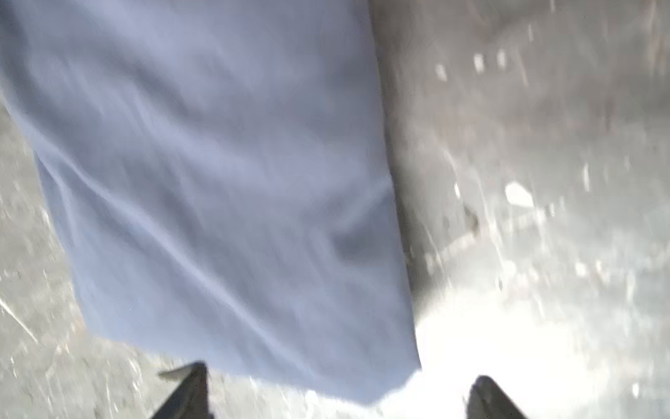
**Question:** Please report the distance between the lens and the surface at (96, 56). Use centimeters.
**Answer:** about 17.2 centimeters

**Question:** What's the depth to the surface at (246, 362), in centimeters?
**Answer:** about 20.0 centimeters

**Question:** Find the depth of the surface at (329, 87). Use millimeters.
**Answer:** about 155 millimeters

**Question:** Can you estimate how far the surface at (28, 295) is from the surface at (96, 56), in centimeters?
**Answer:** about 19.7 centimeters

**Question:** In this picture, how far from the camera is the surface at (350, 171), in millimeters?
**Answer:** about 161 millimeters

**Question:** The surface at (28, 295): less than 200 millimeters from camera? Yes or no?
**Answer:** no

